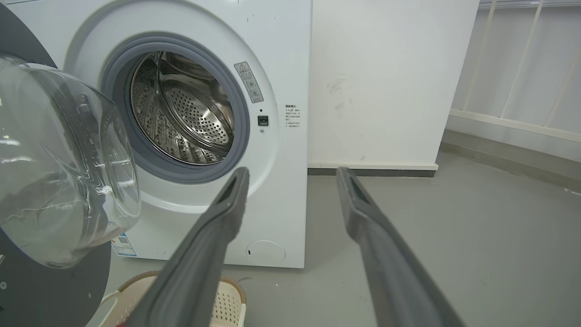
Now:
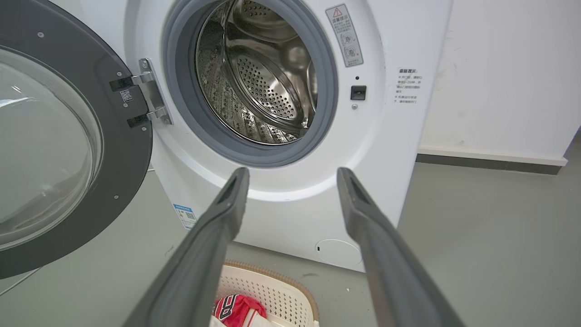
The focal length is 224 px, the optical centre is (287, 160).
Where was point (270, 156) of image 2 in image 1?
[200, 173]
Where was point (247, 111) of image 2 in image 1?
[181, 138]
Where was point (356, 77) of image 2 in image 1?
[260, 110]
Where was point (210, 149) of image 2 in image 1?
[145, 171]
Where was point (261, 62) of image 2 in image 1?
[193, 94]
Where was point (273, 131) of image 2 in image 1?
[207, 155]
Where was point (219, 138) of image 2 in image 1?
[153, 160]
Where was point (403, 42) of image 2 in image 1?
[285, 88]
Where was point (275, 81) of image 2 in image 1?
[207, 110]
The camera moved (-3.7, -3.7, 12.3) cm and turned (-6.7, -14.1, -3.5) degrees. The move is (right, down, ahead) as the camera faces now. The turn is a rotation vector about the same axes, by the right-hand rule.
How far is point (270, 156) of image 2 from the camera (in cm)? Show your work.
In image 1: (200, 173)
Lens distortion: small
Without the rotation = (200, 173) rotated by (6.7, 14.1, 3.5) degrees = (259, 143)
Parallax in y = 143 - 156 = -13 px
Pixels from centre = 143 - 160 = -17 px
Depth = (focal length * move down - pixels from centre * move ahead) / parallax = (224 * (-3.7) - (-17) * 12.3) / (-13) = (-828.8 - (-209.1)) / (-13) = -619.7 / (-13) = 47.7 cm
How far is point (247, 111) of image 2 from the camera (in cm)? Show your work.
In image 1: (181, 138)
Lens distortion: small
Without the rotation = (181, 138) rotated by (6.7, 14.1, 3.5) degrees = (243, 109)
Parallax in x = 243 - 247 = -4 px, too small to triangulate
Estimated depth: about 75.1 cm
